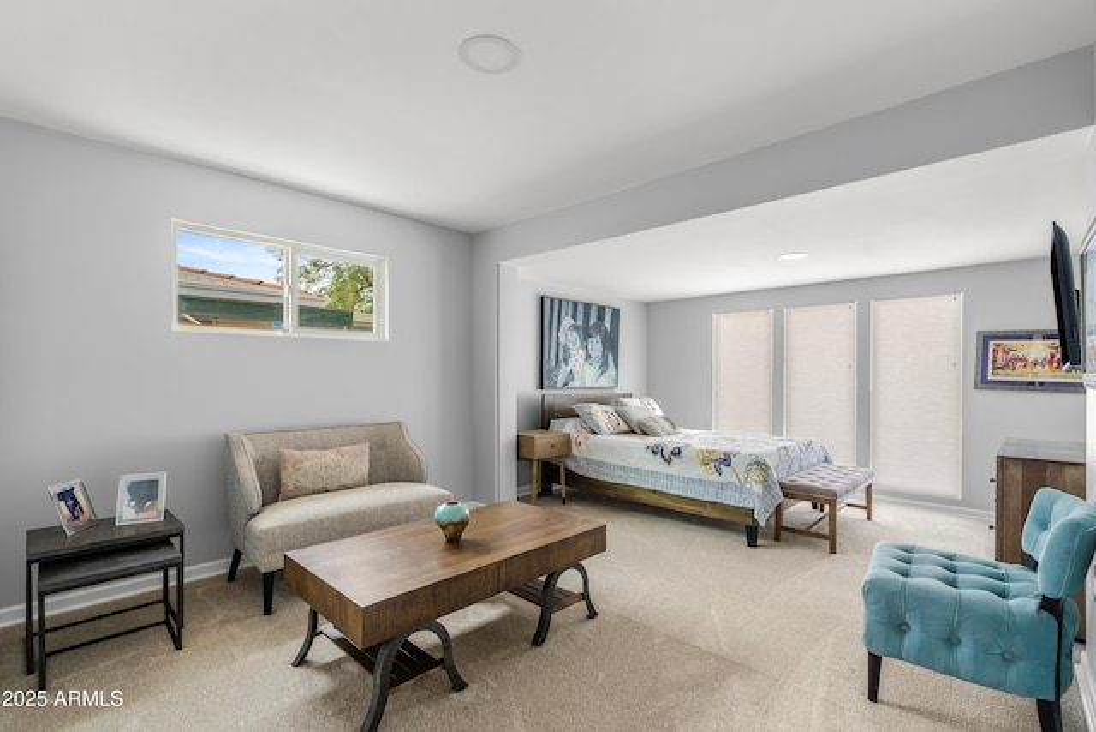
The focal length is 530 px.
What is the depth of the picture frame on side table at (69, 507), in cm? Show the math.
Endpoints: (63, 482), (81, 530)
Actual span ≈ 24.3 cm
Span in pixels = √((81 - 63)² + (530 - 482)²) = 51 px
Depth = focal length × actual span / span in pixels = 530 × 24.3 / 51 = 252.5 cm
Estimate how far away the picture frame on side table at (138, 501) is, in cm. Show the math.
Endpoints: (141, 472), (141, 523)
Actual span ≈ 25.5 cm
Span in pixels = 523 - 472 = 51 px
Depth = focal length × actual span / span in pixels = 530 × 25.5 / 51 = 265.0 cm
